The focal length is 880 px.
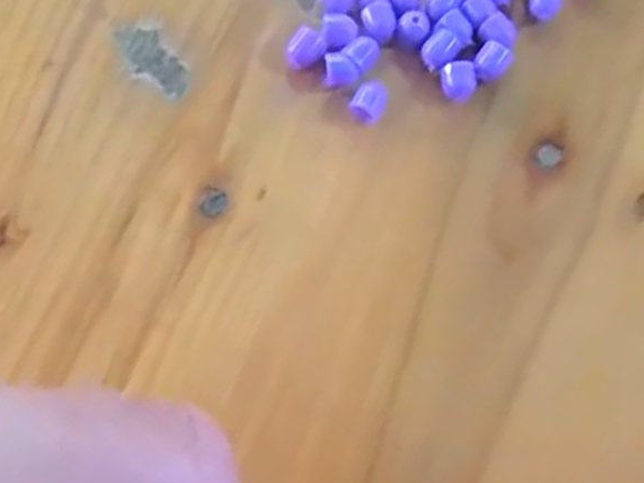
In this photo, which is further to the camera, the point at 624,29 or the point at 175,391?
the point at 624,29

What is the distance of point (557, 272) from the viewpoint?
8.37 inches

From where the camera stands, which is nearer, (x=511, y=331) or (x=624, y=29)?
(x=511, y=331)

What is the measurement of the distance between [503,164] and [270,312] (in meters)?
0.069

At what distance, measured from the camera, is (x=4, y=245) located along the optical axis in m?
0.209

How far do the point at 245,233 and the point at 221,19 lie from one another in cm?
5.8

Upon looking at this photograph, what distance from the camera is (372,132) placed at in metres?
0.221

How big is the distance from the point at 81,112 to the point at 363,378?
0.096m

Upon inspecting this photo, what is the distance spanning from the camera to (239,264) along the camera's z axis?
211mm

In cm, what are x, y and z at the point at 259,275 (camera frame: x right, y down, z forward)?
(-1.5, 0.8, 21.1)

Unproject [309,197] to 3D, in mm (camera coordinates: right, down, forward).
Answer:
(-3, -11, 217)

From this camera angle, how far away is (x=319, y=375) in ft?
0.673

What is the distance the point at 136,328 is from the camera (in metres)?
0.206

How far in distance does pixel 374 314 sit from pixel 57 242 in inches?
3.08

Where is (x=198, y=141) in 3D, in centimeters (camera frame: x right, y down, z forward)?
(-3.1, -2.5, 21.8)

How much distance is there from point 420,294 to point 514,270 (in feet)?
0.079

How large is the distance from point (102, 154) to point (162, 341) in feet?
0.161

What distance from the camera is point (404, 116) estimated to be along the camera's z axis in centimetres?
22.2

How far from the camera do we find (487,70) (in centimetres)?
22.1

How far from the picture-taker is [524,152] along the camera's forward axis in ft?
0.726
